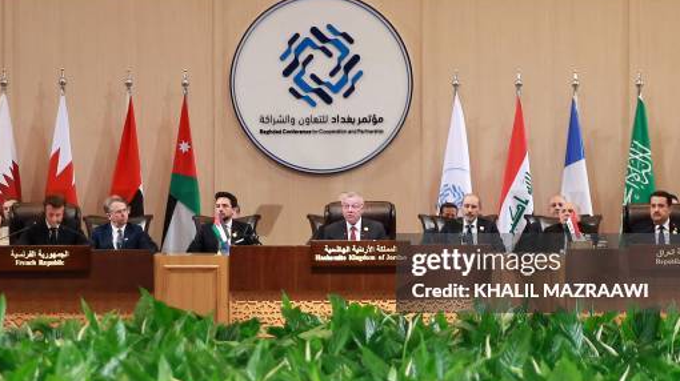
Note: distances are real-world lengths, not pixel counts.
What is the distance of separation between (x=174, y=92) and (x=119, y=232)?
16.6 feet

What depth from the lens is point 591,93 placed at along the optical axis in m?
21.6

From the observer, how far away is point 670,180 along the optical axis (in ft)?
70.8

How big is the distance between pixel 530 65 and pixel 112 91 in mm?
3676

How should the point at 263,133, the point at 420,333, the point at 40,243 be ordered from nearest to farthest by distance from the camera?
the point at 420,333
the point at 40,243
the point at 263,133

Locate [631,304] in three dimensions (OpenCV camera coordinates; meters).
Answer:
(0.65, 0.26, 5.51)

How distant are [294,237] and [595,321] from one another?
646 inches

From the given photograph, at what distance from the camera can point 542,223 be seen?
58.2ft

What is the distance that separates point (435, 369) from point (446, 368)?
13 cm

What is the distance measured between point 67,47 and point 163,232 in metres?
2.03

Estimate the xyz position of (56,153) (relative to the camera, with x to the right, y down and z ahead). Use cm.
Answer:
(-237, -31, 2055)

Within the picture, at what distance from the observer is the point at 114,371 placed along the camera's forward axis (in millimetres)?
3772

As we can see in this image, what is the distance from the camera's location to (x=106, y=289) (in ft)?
43.0

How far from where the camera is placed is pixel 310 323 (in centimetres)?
521

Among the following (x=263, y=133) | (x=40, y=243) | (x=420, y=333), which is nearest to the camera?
(x=420, y=333)

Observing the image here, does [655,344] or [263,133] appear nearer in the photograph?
[655,344]

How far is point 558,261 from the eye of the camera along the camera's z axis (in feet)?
19.6

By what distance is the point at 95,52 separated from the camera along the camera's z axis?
2158cm

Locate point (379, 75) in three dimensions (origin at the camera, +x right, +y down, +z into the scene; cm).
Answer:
(34, -101, 2147)

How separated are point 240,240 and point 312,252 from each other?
3101 mm

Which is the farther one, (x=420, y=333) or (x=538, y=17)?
(x=538, y=17)

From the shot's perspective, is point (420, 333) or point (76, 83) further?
point (76, 83)

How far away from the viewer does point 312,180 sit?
21.6m
